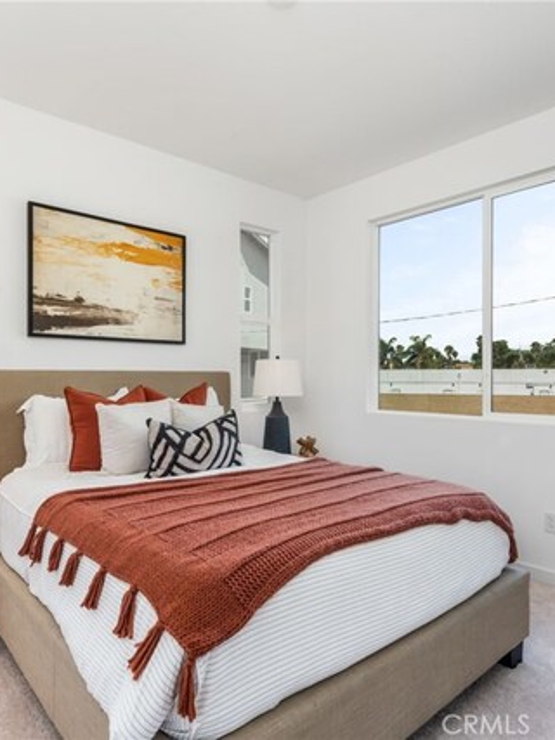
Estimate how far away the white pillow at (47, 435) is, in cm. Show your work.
Endpoints: (43, 394), (43, 465)
Physical size ≈ 38.3 cm
Apparent size = 465 - 394 = 71 px
Focal length ≈ 510 px
Distance from the camera = focal length × physical size / apparent size = 510 × 38.3 / 71 = 275.1 cm
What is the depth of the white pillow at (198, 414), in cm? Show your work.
Endpoints: (171, 408), (224, 412)
Physical size ≈ 28.4 cm
Apparent size = √((224 - 171)² + (412 - 408)²) = 53 px
Distance from the camera = focal length × physical size / apparent size = 510 × 28.4 / 53 = 273.3 cm
